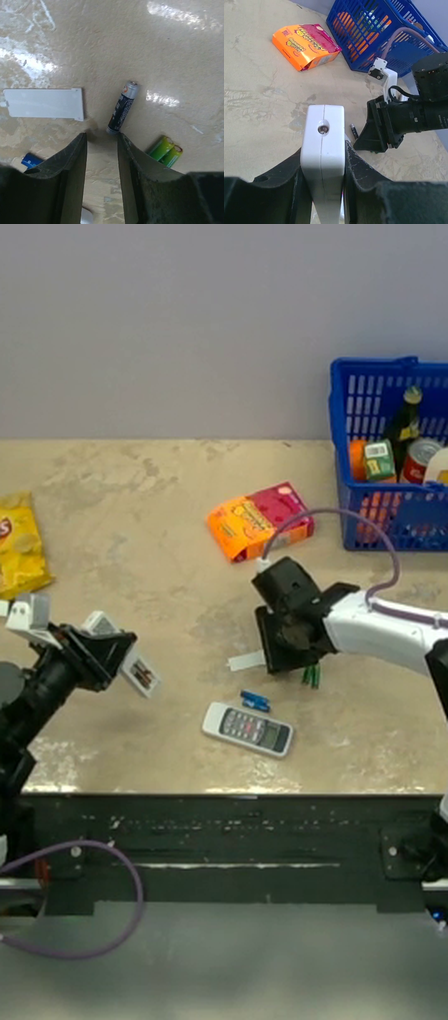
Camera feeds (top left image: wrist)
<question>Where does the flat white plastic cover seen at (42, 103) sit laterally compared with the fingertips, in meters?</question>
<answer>Best guess: 0.046 meters left.</answer>
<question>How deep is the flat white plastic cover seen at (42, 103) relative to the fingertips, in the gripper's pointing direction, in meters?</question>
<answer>The flat white plastic cover seen at (42, 103): 0.016 meters.</answer>
